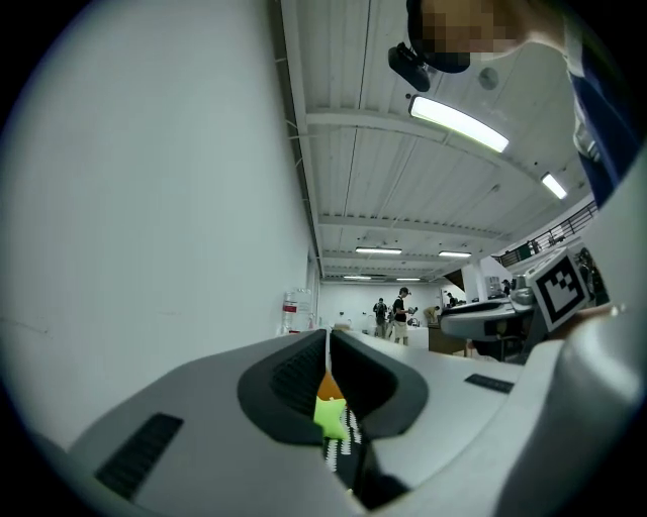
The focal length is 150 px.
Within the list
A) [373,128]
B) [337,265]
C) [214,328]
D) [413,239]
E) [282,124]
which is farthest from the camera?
[337,265]

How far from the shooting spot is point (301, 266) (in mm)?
2391

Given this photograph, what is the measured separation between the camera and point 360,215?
111.78 inches

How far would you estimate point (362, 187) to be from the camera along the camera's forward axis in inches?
85.30

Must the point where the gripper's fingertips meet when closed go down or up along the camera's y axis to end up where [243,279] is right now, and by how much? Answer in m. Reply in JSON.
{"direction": "down", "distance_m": 0.061}

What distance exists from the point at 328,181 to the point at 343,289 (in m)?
3.820

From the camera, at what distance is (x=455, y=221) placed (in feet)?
8.657

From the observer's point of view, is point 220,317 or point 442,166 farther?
point 442,166

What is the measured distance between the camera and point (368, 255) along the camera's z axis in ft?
14.169

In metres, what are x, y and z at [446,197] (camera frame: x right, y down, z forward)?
(2.036, -1.022, 2.093)

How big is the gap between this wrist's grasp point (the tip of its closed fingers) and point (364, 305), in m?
5.273

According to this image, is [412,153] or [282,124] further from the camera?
[412,153]

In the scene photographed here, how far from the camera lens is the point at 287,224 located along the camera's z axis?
4.994ft

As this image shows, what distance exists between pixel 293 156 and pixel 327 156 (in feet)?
1.414

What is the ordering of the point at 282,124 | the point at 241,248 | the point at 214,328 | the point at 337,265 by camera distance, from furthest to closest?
the point at 337,265 → the point at 282,124 → the point at 241,248 → the point at 214,328

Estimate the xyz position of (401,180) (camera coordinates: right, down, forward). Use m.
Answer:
(1.098, -1.126, 1.944)

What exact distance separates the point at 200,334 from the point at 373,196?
2.603m

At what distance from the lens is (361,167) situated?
183.6 centimetres

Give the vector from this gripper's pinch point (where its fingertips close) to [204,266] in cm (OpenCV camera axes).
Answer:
(-44.3, -2.2, 35.2)

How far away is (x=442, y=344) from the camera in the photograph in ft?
7.799

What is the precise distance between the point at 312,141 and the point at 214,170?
1497 millimetres

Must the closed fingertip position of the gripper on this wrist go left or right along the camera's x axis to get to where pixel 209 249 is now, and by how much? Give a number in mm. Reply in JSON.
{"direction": "left", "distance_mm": 442}

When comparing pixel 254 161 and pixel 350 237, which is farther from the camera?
pixel 350 237

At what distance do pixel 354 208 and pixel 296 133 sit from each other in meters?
1.624

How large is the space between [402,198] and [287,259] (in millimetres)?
2077

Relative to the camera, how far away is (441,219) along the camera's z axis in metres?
2.650

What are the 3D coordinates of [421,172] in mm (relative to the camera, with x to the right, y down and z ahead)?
(1315, -1187, 1752)
